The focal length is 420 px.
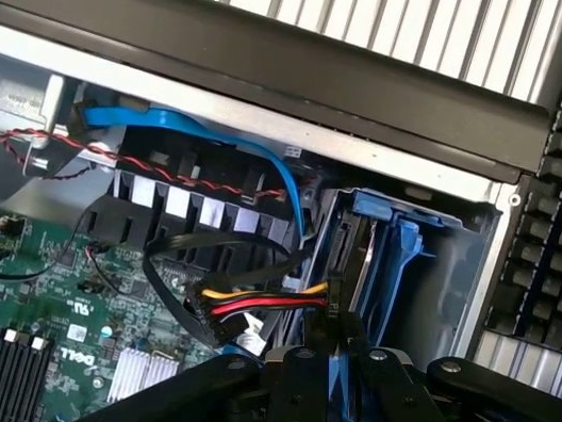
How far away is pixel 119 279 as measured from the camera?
33.0cm

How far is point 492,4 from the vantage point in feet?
1.088

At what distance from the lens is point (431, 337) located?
21.0 centimetres

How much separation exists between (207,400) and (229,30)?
0.137m

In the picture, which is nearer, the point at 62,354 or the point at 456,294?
the point at 456,294

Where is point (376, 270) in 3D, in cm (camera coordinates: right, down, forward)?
(5.2, 3.2, 22.6)

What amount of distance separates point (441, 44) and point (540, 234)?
0.170m

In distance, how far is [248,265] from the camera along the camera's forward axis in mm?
254

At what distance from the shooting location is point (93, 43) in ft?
0.554

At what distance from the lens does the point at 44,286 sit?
0.331 metres

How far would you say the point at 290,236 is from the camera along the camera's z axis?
245 mm

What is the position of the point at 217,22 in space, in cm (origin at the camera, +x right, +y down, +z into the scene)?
(-2.5, -7.5, 16.8)

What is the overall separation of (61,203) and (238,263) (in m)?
0.176

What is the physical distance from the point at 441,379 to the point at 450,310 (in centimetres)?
11.6

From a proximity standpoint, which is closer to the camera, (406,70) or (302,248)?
(406,70)

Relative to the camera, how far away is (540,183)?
0.317 metres

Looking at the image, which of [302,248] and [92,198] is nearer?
[302,248]
